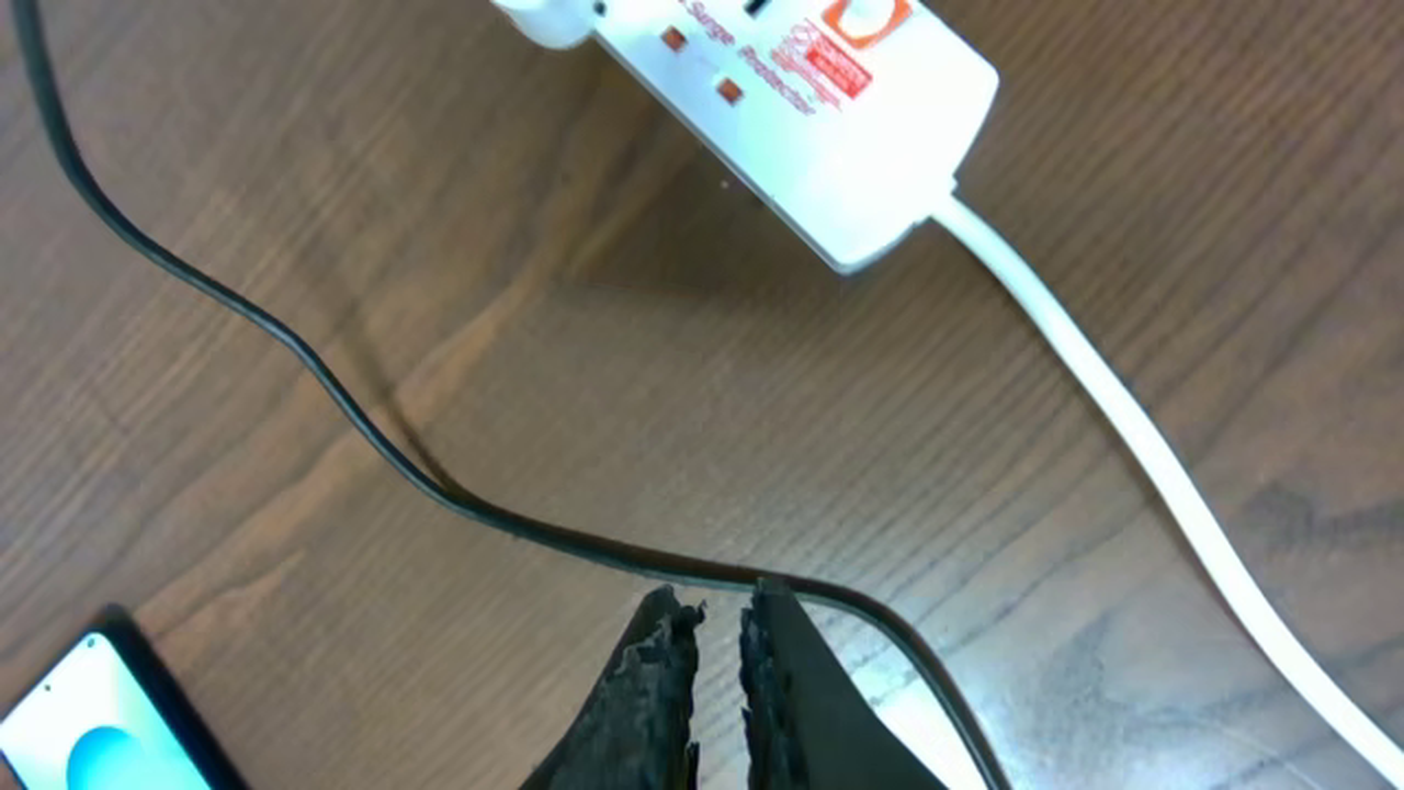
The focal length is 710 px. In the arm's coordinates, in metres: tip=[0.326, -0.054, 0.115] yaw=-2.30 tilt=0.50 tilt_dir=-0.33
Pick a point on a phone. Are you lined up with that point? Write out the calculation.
Phone: at (104, 731)
Where the gripper would land: (781, 519)
Gap right in the picture ≈ -0.246 m
Gap up in the picture ≈ -0.087 m
Picture right, in the arm's axes = (cos(yaw), sin(yaw)) = (cos(-2.30), sin(-2.30)) = (-0.666, -0.746)
Picture up, in the arm's axes = (-sin(yaw), cos(yaw)) = (0.746, -0.666)
Move = gap right × picture right + gap up × picture up = -0.246 × (-0.666, -0.746) + (-0.087) × (0.746, -0.666) = (0.099, 0.241) m
New position = tip + move = (0.326, -0.054) + (0.099, 0.241) = (0.425, 0.187) m
Length of the move = √(0.099² + 0.241²) = 0.261 m
Lined up (within 0.02 m)? 0.261 ≥ 0.02, so no
